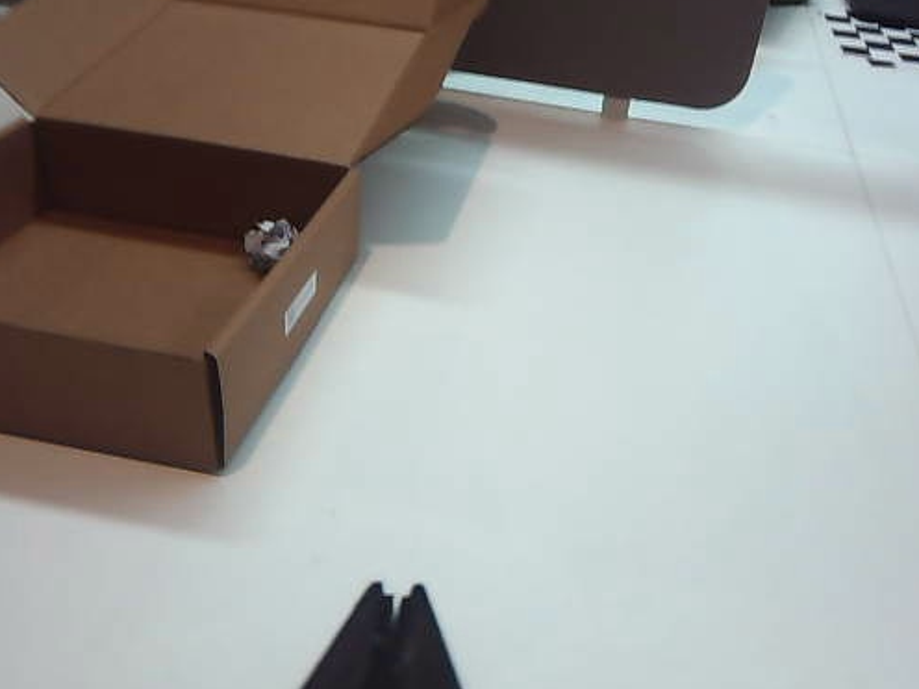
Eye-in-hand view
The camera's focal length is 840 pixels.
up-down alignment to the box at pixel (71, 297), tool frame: down: 15.7 cm
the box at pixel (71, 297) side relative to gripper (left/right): left
